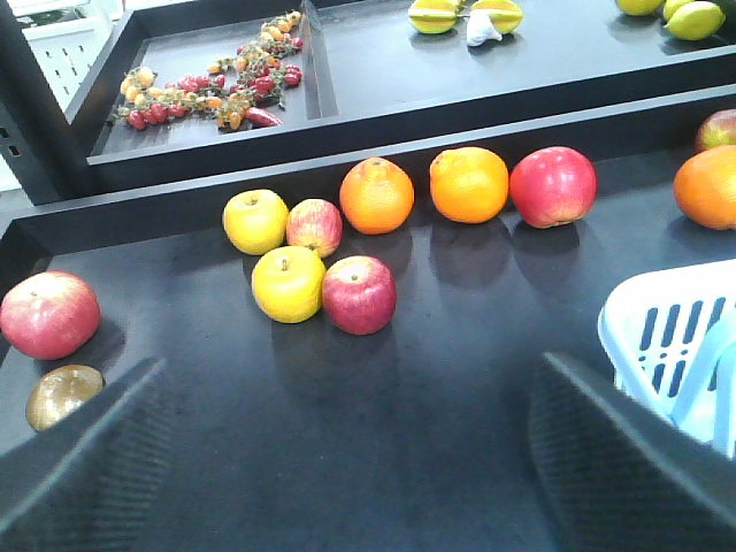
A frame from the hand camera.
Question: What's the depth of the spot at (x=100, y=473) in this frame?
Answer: About 8.9 centimetres.

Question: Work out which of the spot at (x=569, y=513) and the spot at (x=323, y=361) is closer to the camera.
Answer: Looks like the spot at (x=569, y=513).

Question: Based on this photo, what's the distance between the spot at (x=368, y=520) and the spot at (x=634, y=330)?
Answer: Around 24.6 centimetres, point to point.

